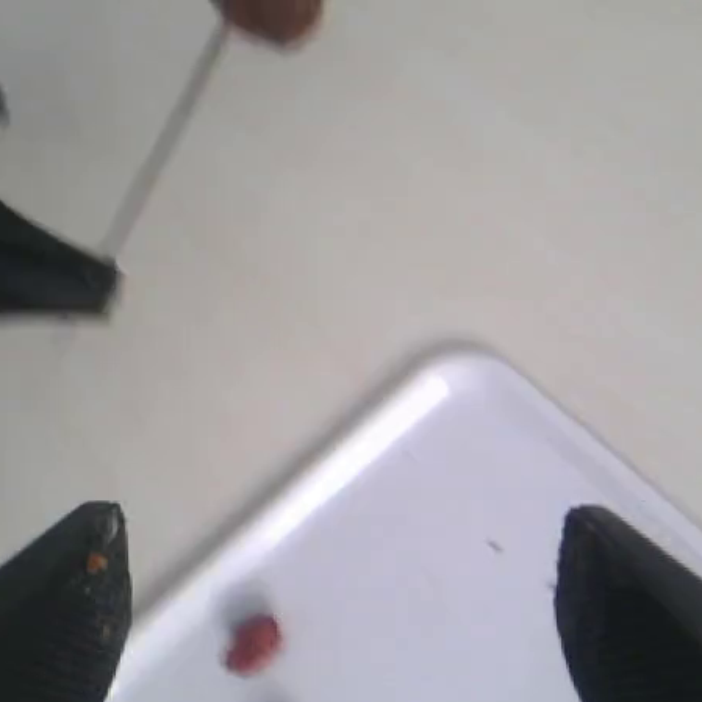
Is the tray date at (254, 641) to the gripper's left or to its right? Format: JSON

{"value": "left"}

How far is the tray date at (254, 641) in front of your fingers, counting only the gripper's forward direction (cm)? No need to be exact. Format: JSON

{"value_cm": 17}

